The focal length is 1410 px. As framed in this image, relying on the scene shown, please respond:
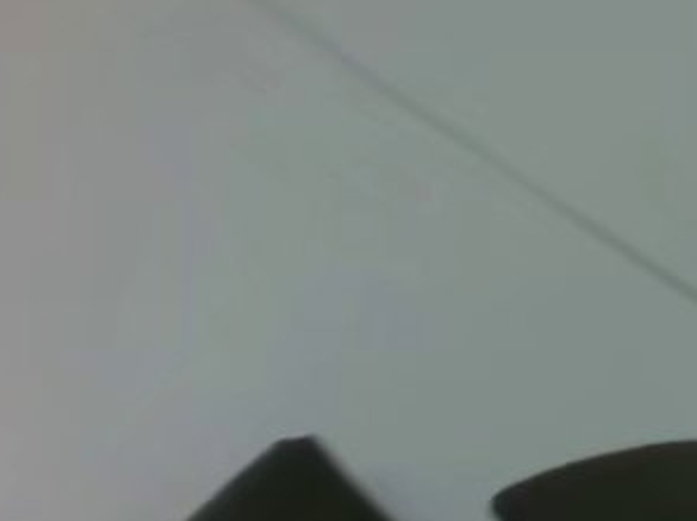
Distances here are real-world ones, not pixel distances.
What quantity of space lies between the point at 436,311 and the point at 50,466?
0.117 metres

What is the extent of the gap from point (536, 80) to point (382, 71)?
0.056 metres

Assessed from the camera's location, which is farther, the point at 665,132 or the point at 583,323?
the point at 665,132

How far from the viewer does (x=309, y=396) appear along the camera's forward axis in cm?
39.3

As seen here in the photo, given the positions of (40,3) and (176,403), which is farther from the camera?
(40,3)

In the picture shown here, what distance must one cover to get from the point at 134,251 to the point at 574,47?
187 millimetres

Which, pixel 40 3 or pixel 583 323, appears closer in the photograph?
pixel 583 323

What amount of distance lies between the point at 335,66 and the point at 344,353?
147 millimetres

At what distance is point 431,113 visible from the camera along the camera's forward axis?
1.625 feet

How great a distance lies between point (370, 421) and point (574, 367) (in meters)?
0.062

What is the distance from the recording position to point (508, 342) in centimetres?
40.9

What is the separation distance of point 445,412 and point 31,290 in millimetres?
130

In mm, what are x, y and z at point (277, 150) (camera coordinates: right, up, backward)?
(-24, 37, -480)

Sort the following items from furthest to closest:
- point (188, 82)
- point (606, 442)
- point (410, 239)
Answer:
point (188, 82), point (410, 239), point (606, 442)

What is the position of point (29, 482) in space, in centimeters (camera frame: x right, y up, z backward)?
(-8.1, -5.7, -37.4)

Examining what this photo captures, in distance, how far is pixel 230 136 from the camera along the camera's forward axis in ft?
1.593

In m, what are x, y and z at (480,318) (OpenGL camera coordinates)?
(0.039, -0.017, -0.416)

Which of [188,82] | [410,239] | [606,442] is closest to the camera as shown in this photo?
[606,442]

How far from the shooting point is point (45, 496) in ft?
1.215

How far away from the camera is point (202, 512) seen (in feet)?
1.172

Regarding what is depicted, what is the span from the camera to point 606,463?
370 millimetres

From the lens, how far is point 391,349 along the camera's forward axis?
40.7 centimetres

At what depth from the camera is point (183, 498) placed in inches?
14.41
